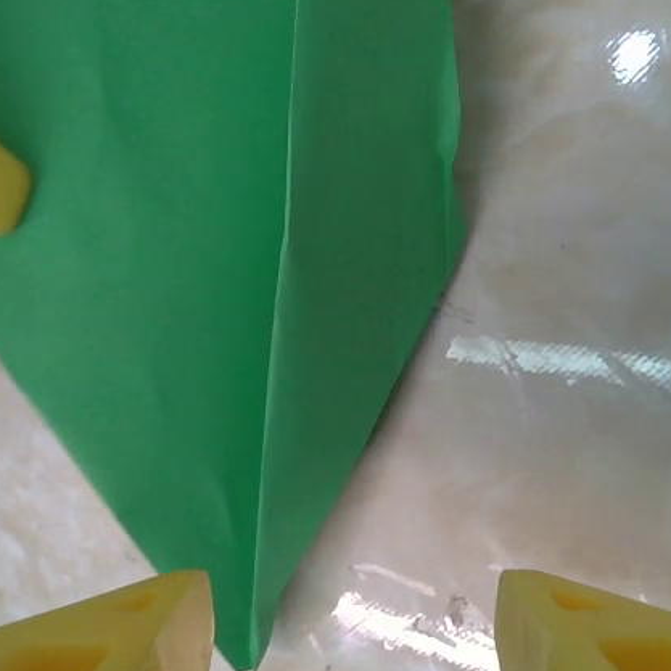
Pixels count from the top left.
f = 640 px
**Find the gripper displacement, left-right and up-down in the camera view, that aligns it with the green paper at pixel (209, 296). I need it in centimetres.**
Left by 3.0 cm, up by 2.6 cm.

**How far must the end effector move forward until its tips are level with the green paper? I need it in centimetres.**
Approx. 5.8 cm.

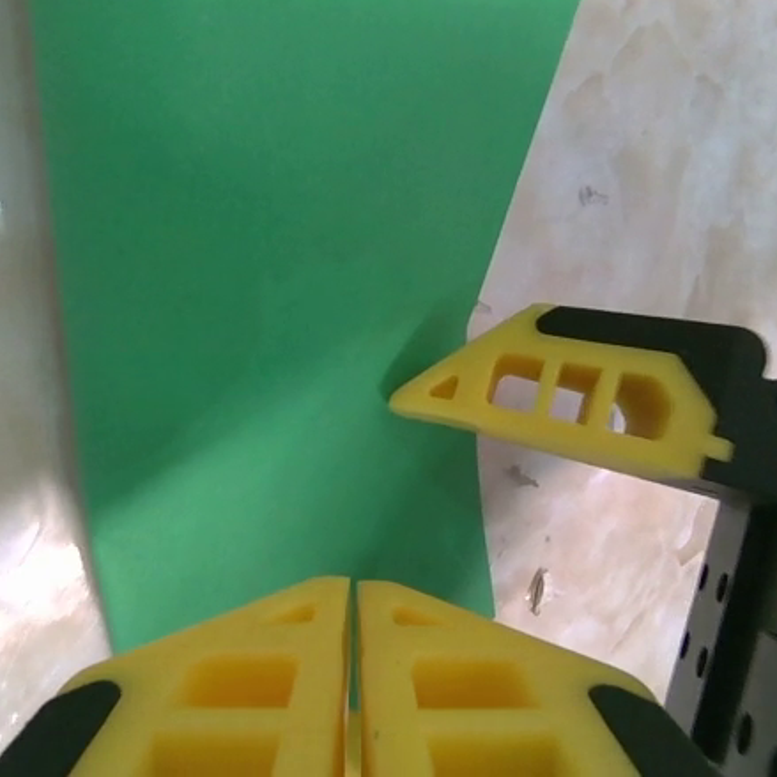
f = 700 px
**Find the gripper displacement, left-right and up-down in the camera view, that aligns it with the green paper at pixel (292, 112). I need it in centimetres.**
Left by 1.2 cm, up by 5.7 cm.

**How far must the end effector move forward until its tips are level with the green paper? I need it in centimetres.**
Approx. 6.3 cm.

